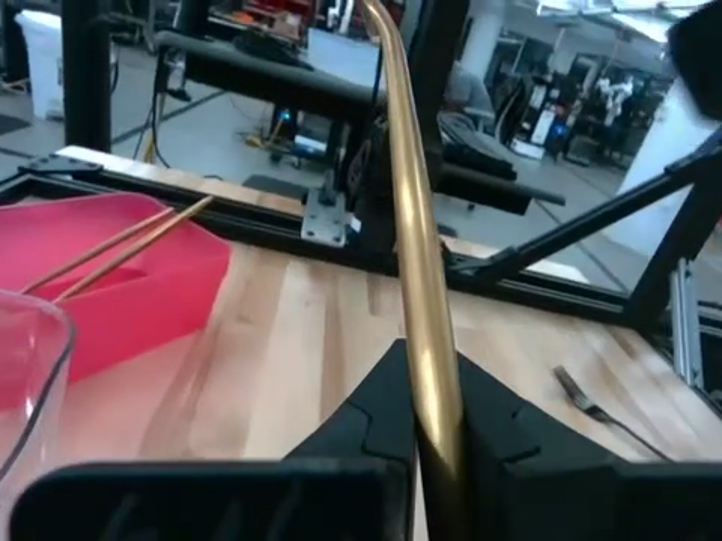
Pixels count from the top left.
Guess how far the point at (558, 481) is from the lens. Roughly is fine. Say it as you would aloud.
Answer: Four centimetres
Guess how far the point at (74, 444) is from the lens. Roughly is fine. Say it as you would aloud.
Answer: Twenty-seven centimetres
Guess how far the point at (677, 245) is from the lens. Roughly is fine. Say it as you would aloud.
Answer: Fifty-six centimetres
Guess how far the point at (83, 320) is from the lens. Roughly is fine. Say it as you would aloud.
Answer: Twenty-nine centimetres
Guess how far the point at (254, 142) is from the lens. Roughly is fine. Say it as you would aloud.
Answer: Three hundred eighty-two centimetres
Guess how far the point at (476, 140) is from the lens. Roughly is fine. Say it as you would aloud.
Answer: One hundred one centimetres
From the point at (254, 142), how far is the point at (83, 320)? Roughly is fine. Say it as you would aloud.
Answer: Three hundred seventy-three centimetres
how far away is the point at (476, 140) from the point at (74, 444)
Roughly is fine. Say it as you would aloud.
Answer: Ninety-two centimetres
